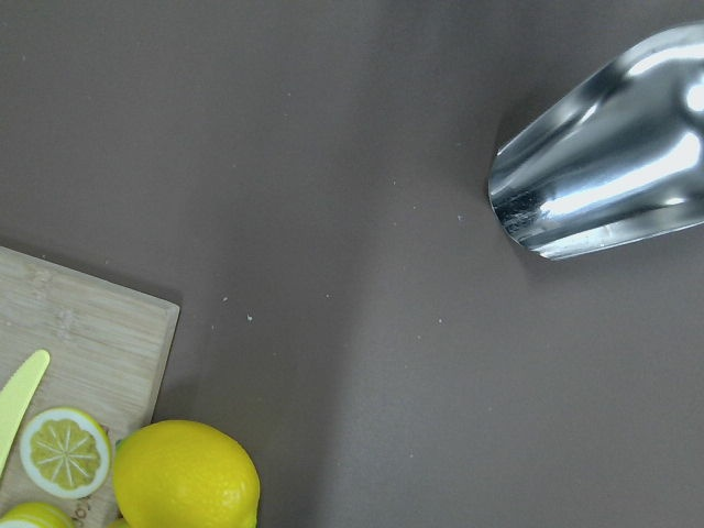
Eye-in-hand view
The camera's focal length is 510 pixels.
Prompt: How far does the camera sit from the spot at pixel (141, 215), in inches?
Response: Approx. 12.7 in

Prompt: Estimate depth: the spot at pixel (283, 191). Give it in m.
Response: Approx. 0.314 m

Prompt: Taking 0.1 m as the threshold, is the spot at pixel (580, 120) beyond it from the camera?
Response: Yes

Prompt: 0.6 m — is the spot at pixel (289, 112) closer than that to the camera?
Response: Yes

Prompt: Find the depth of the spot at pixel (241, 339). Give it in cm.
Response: Approx. 32.3 cm

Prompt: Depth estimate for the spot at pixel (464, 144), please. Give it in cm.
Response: Approx. 30.0 cm

